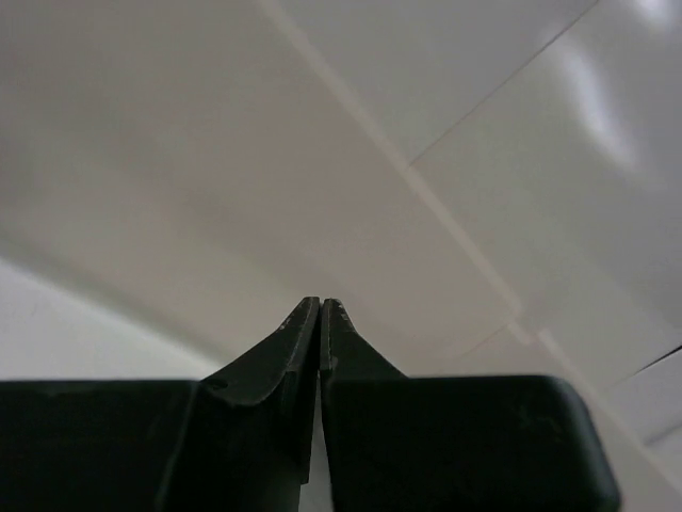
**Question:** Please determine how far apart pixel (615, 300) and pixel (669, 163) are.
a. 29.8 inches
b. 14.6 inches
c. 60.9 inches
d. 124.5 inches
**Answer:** b

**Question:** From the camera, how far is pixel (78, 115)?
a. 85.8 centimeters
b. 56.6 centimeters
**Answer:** b

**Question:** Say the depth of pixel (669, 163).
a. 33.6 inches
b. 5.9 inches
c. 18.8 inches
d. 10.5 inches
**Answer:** a

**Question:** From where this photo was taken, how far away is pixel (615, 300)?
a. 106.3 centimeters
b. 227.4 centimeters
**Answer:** a

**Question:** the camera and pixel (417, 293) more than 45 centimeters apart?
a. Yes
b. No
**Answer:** a

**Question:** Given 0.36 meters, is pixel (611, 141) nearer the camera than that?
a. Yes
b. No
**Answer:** b

